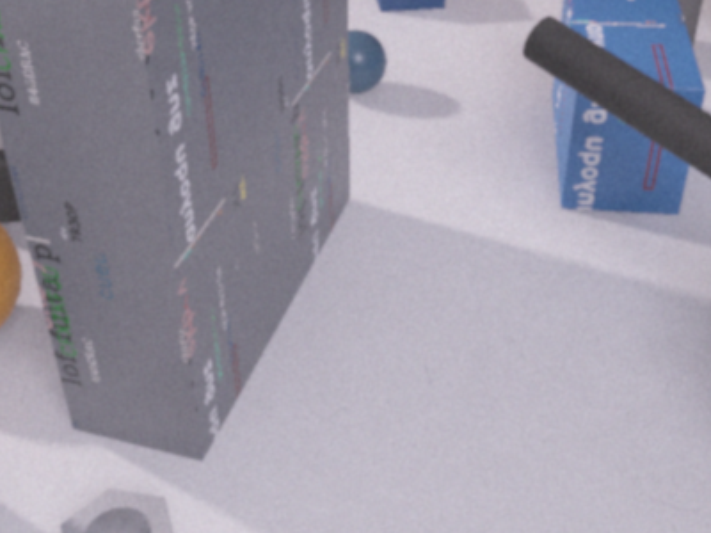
Work out how far the spot at pixel (x=9, y=127) is from the camera's viewpoint. Answer in millimeters. Reply in plain English. It's roughly 357 millimeters from the lens.
Which is farther out, the spot at pixel (x=73, y=462) or the spot at pixel (x=102, y=144)? Reply in plain English. The spot at pixel (x=73, y=462) is further away.
Is it the nut seen at (x=114, y=528) or the spot at pixel (x=559, y=96) that's farther from the camera? Reply in plain English. The spot at pixel (x=559, y=96) is further away.
how far is the nut seen at (x=114, y=528) from the spot at pixel (x=73, y=462) in real life
Answer in millimeters. Reply in plain English. Roughly 48 millimeters in a straight line.
Is the spot at pixel (x=75, y=421) nearer than 200 millimeters to the camera or not? no
Find the depth of the spot at pixel (x=601, y=82). Answer in millimeters. Reply in plain English. About 455 millimeters from the camera.
In three-dimensional space, how far apart are the spot at pixel (x=601, y=82) and the spot at pixel (x=4, y=475)? Answer in millimeters. Reply in plain English. I get 297 millimeters.
Is the spot at pixel (x=4, y=475) at less than 790 millimeters from the camera? yes
